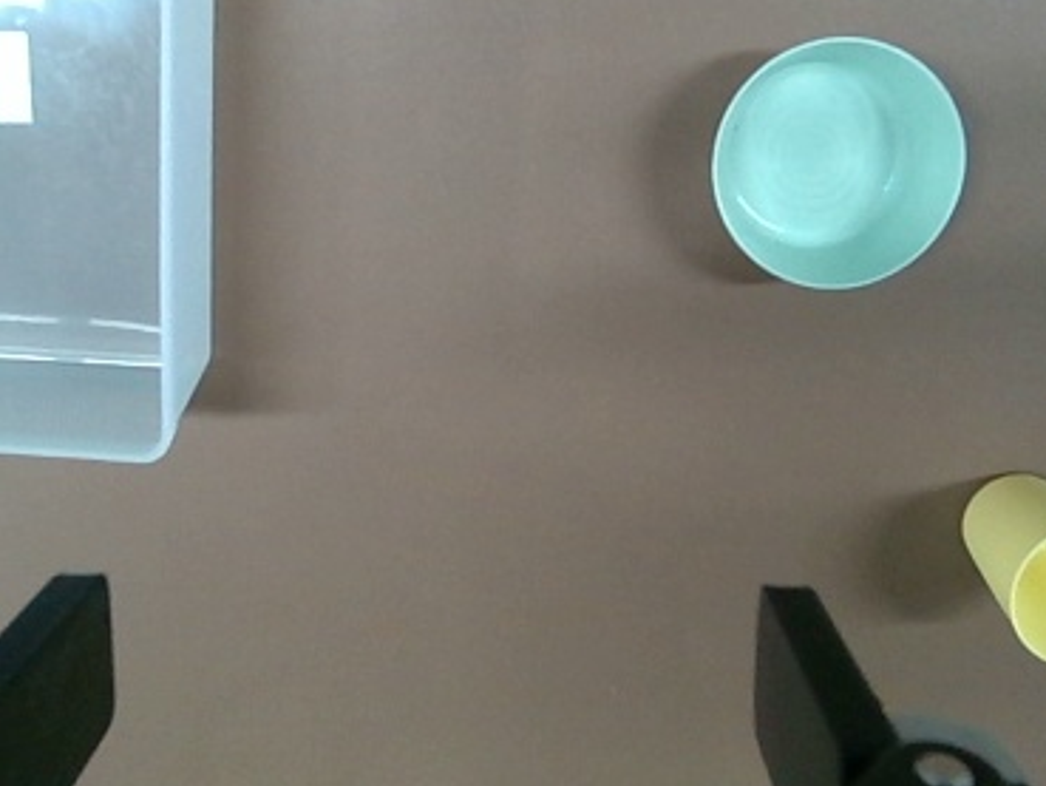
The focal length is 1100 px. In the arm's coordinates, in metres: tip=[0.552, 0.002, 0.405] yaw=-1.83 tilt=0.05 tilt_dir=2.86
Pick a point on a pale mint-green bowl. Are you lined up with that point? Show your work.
Pale mint-green bowl: pixel (840, 163)
Going straight down, the gripper lands at: (486, 238)
Offset right in the image ≈ 0.182 m
Offset up in the image ≈ 0.035 m
Image right, in the arm's axes = (cos(yaw), sin(yaw)) = (cos(-1.83), sin(-1.83)) = (-0.256, -0.967)
Image up, in the arm's axes = (-sin(yaw), cos(yaw)) = (0.967, -0.256)
Move = offset right · image right + offset up · image up = 0.182 · (-0.256, -0.967) + 0.035 · (0.967, -0.256) = (-0.013, -0.185) m
Goal = tip + move = (0.552, 0.002) + (-0.013, -0.185) = (0.539, -0.183) m
Distance to move = √((-0.013)² + (-0.185)²) = 0.185 m
Lined up (within 0.02 m)? 0.185 ≥ 0.02, so no
